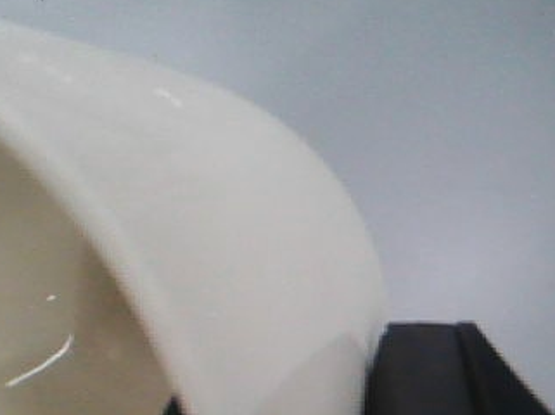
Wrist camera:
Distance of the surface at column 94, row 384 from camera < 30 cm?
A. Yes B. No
A
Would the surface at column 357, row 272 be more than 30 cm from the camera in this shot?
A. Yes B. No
B
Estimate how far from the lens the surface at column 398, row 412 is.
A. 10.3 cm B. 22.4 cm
A
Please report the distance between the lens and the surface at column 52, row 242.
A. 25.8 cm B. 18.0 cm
B
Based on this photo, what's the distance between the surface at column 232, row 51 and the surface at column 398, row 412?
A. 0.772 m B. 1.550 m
B
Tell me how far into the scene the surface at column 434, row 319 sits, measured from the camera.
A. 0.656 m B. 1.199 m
B
